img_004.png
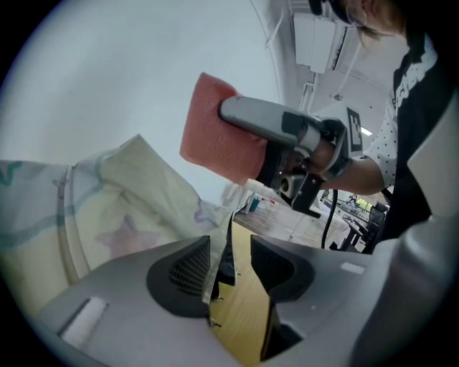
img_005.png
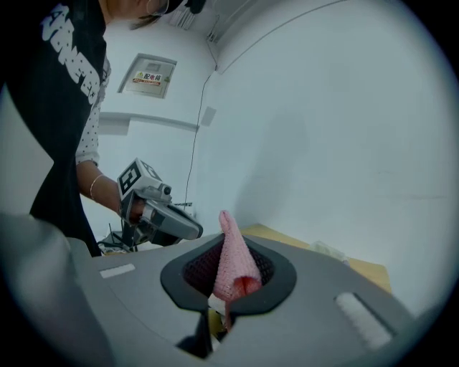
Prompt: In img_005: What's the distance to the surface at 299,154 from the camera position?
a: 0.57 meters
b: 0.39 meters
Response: b

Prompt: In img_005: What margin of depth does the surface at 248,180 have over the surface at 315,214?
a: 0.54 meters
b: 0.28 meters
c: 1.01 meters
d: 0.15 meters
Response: b

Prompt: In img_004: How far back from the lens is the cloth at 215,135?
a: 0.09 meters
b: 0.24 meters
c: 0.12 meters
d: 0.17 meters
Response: c

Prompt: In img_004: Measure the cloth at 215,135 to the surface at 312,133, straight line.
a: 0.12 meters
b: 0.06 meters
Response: a

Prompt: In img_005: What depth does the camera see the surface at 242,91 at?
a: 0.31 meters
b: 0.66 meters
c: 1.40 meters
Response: b

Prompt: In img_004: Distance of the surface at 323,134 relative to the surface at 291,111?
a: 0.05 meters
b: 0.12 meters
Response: a

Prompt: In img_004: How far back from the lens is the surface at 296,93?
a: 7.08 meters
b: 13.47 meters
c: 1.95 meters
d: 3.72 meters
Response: c

